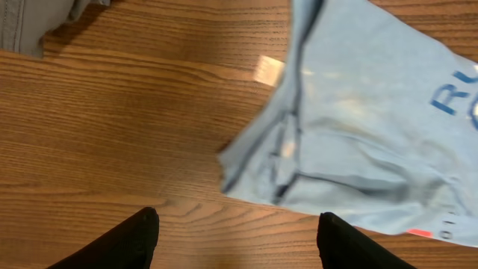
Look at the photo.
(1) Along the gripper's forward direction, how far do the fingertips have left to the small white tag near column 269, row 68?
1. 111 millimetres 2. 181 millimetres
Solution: 2
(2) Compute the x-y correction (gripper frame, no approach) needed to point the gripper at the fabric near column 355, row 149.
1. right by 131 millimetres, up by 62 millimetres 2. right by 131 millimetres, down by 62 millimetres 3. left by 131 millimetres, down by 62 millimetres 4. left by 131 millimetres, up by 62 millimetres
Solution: 2
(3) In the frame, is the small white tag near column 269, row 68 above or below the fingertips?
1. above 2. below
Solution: 1
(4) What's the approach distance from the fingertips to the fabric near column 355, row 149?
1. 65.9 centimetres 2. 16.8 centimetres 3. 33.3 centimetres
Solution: 2
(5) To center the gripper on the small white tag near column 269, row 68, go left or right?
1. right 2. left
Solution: 1
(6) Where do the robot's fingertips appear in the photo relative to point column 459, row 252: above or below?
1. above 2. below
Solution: 1
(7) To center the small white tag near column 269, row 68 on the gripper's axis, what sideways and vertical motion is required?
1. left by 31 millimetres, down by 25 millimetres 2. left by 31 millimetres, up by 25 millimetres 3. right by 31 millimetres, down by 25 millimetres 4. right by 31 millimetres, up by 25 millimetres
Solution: 4
